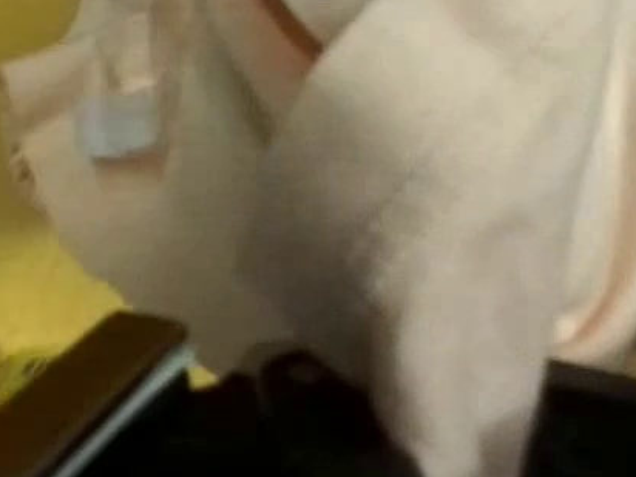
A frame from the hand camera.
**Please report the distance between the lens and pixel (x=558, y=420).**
about 0.134 meters

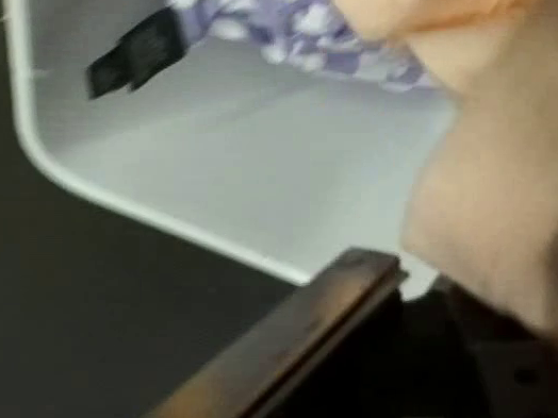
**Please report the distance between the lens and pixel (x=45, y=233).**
about 0.369 meters

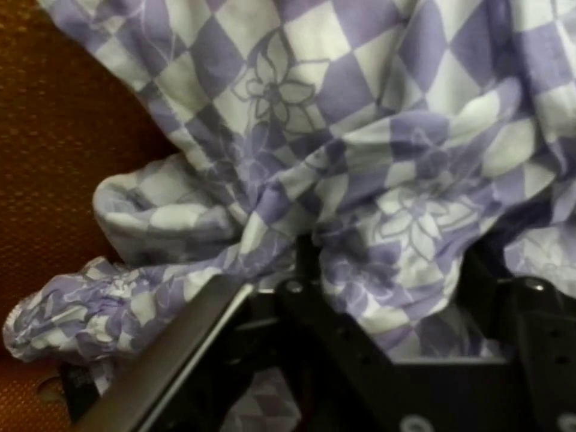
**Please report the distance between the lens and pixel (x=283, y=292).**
about 0.114 meters

